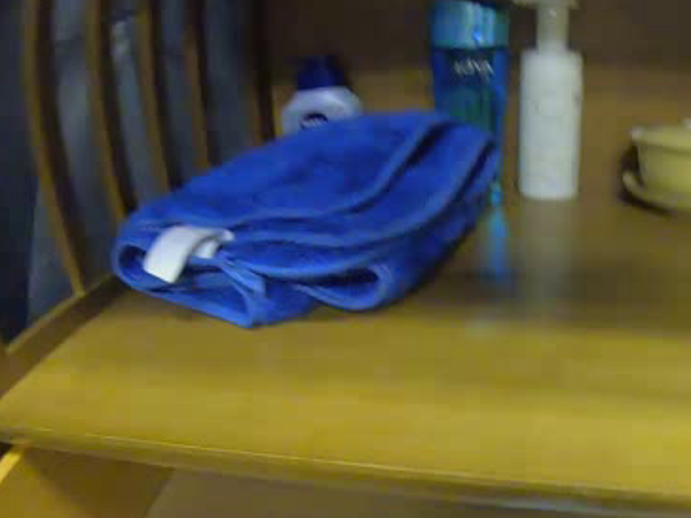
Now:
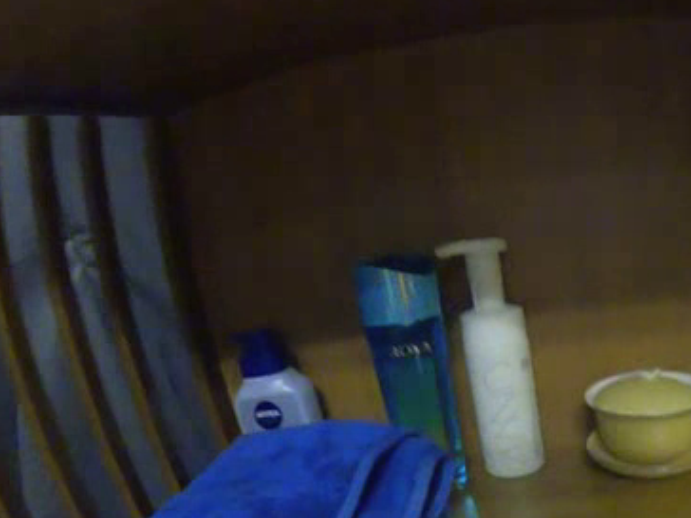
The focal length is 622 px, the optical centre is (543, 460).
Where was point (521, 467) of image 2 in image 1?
[553, 191]
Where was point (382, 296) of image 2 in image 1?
[456, 23]
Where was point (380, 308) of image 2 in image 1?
[451, 32]
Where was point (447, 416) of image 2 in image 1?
[494, 131]
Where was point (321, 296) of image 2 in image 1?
[390, 33]
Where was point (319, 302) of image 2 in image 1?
[386, 38]
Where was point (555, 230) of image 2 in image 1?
[622, 4]
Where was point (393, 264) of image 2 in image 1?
out of view
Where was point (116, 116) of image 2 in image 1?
out of view
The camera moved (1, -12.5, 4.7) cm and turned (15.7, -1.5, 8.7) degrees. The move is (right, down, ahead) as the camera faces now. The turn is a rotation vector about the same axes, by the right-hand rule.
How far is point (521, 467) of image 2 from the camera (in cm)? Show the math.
In image 1: (553, 191)
Lens distortion: too large to triangulate
Depth by eye ≈ 47.3 cm
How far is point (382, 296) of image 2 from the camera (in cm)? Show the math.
In image 1: (456, 23)
Lens distortion: too large to triangulate
Depth by eye ≈ 38.1 cm
